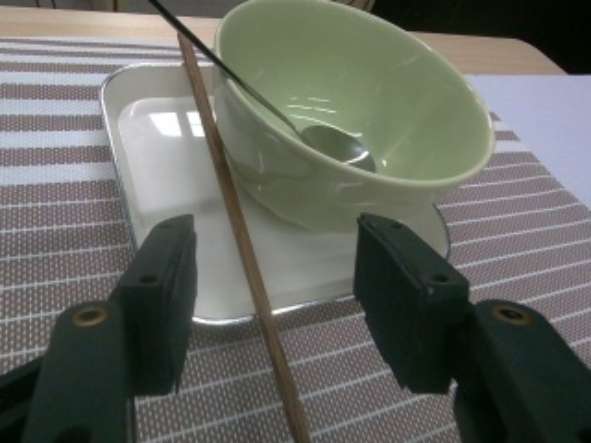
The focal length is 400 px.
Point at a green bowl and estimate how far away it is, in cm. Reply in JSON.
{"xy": [351, 76], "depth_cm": 21.2}
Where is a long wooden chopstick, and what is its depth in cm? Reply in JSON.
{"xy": [285, 383], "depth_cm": 13.6}
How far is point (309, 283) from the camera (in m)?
0.177
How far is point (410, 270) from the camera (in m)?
0.076
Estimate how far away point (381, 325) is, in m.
0.086
